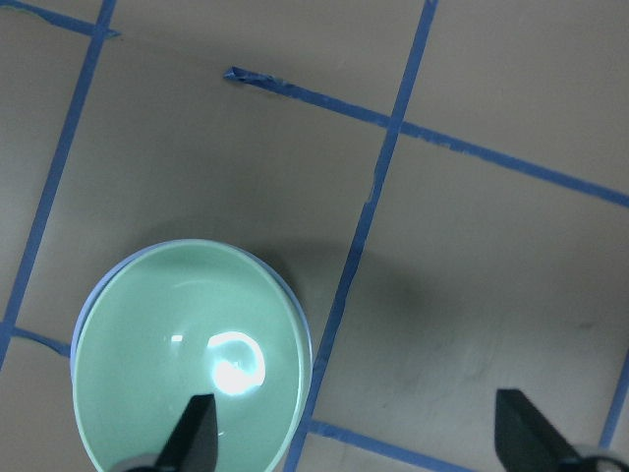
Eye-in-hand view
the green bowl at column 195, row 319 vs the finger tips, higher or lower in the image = higher
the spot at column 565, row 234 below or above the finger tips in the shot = above
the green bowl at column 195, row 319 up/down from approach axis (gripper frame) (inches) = down by 1
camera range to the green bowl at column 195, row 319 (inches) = 14
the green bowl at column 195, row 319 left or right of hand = left
